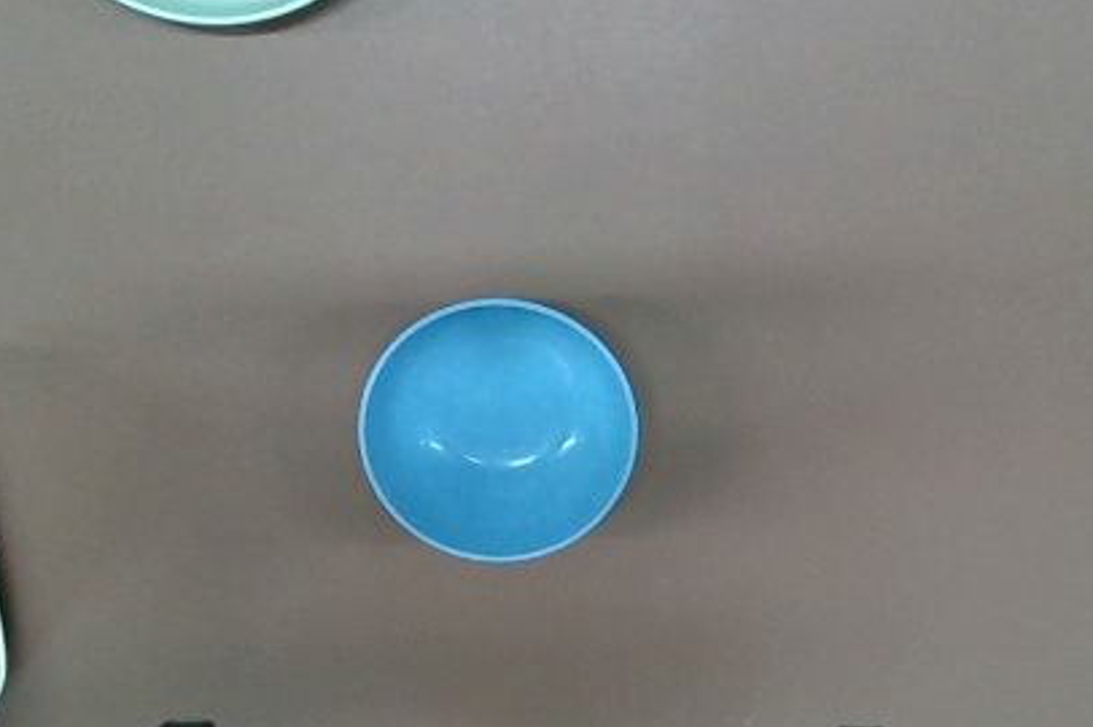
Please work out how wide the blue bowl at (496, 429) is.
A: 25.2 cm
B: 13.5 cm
B: 13.5 cm
